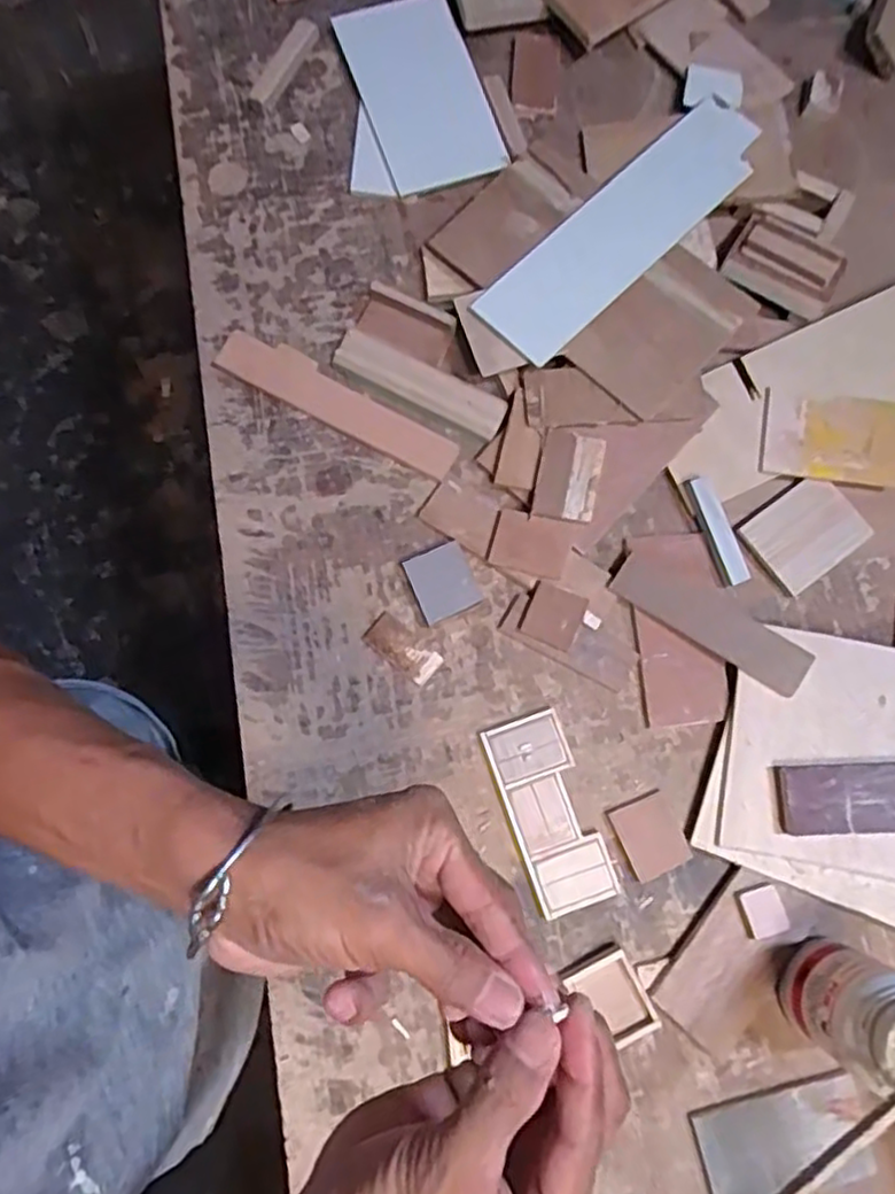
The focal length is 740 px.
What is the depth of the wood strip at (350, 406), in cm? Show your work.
Edge pixels: (223, 344), (455, 463)
Physical size ≈ 23.6 cm
Apparent size = √((455 - 223)² + (463 - 344)²) = 261 px
Distance from the camera = focal length × physical size / apparent size = 740 × 23.6 / 261 = 66.9 cm
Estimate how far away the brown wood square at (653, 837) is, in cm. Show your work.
Edge pixels: (633, 800), (667, 873)
Physical size ≈ 6.7 cm
Apparent size = √((667 - 633)² + (873 - 800)²) = 81 px
Distance from the camera = focal length × physical size / apparent size = 740 × 6.7 / 81 = 61.2 cm
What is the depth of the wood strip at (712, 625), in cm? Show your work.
Edge pixels: (622, 564), (805, 676)
Physical size ≈ 18.4 cm
Apparent size = √((805 - 622)² + (676 - 564)²) = 215 px
Distance from the camera = focal length × physical size / apparent size = 740 × 18.4 / 215 = 63.3 cm
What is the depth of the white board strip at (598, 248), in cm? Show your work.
Edge pixels: (503, 339), (743, 117)
Physical size ≈ 30.0 cm
Apparent size = √((743 - 503)² + (339 - 117)²) = 327 px
Distance from the camera = focal length × physical size / apparent size = 740 × 30.0 / 327 = 67.9 cm
